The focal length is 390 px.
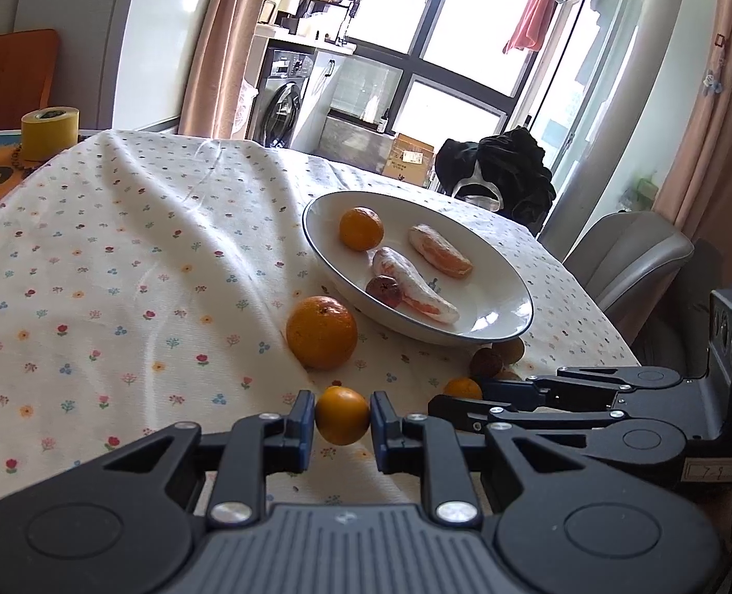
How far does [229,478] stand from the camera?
0.067m

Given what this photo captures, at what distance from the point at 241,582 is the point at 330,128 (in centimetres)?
305.7

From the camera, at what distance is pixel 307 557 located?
0.155 ft

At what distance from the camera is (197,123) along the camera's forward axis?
3.552ft

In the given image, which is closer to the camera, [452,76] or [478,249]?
[478,249]

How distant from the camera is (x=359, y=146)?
282.1 cm

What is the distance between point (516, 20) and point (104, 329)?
2.996 metres

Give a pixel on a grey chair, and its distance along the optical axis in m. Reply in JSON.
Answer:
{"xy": [628, 254], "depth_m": 1.044}

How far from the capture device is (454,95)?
2.538m

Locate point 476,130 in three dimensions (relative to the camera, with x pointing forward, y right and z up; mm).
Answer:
(2682, 863, 1277)

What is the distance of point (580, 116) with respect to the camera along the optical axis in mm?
1361

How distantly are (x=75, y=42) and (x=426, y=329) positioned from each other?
1076mm

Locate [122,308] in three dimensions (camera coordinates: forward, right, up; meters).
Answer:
(0.204, -0.150, -0.006)

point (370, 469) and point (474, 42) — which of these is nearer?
point (370, 469)

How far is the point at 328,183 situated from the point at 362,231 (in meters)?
0.179

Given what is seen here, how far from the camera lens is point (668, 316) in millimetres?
1145

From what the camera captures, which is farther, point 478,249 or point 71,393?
point 478,249

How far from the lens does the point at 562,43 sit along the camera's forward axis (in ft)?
5.554
